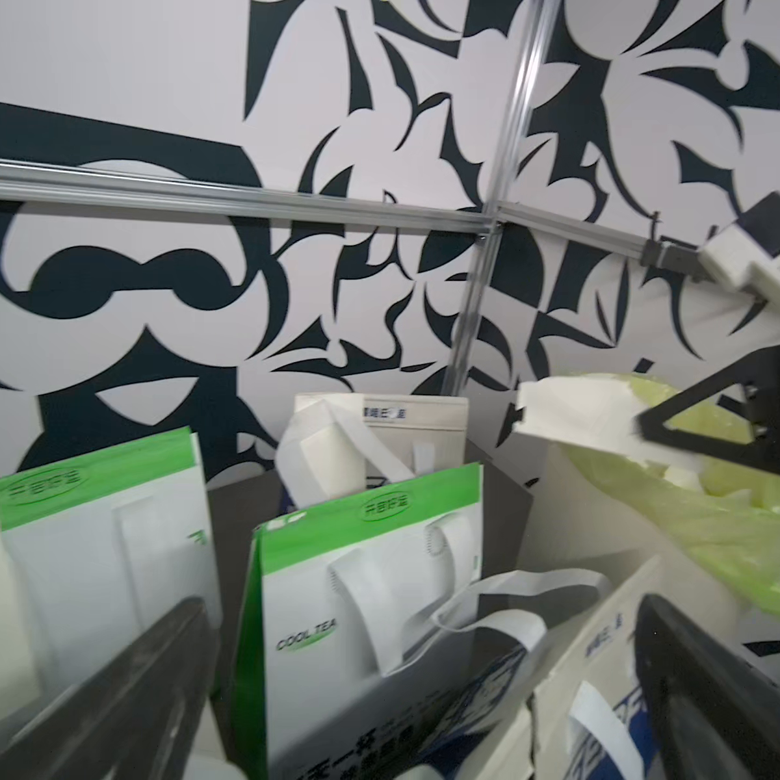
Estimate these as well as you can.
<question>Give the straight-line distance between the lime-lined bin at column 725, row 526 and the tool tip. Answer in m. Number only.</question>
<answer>0.370</answer>
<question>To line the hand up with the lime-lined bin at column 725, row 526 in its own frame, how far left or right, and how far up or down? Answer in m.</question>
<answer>right: 0.254, down: 0.177</answer>
